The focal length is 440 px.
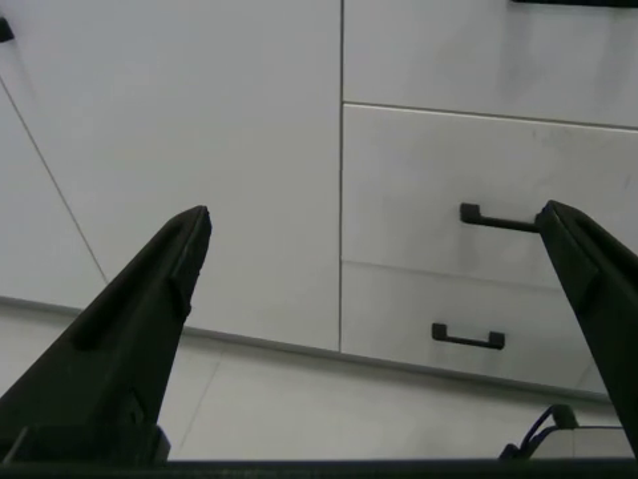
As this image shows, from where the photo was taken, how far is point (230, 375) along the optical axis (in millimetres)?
791

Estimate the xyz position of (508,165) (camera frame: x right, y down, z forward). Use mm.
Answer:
(191, -74, 429)

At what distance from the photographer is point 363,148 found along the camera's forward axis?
0.45 metres

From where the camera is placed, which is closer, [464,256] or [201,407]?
[464,256]

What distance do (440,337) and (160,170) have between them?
0.42 meters

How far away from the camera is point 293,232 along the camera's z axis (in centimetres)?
54.9

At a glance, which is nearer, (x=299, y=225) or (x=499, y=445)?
(x=299, y=225)

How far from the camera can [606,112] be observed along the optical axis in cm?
37.6

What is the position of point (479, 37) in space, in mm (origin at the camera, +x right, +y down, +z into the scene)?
(135, -170, 360)

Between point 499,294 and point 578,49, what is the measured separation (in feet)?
1.00

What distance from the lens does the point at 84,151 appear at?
0.53 meters

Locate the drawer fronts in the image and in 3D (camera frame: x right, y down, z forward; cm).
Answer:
(548,186), at (23.6, -5.4, 43.4)

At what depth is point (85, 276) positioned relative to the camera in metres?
0.70

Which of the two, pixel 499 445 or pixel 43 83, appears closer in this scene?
pixel 43 83

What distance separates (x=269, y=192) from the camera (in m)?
0.52

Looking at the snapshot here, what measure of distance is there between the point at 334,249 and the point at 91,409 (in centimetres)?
48.7

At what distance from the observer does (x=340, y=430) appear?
71.9 centimetres

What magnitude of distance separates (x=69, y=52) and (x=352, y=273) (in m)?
0.39
